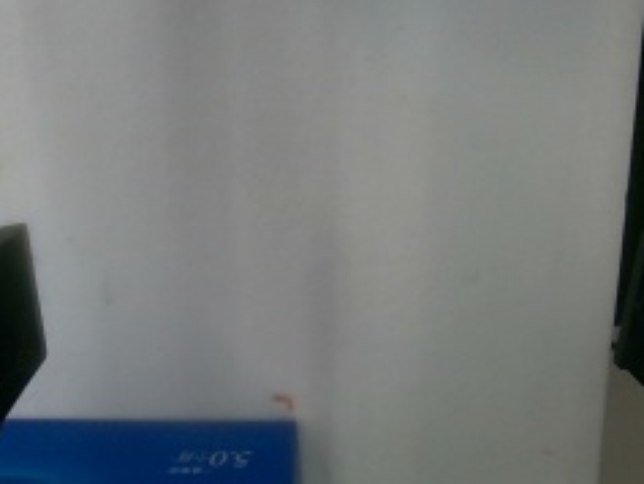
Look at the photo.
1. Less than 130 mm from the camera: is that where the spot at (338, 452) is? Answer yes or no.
no
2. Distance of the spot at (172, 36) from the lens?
about 225 mm
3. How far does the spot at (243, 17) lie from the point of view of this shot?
about 223 mm
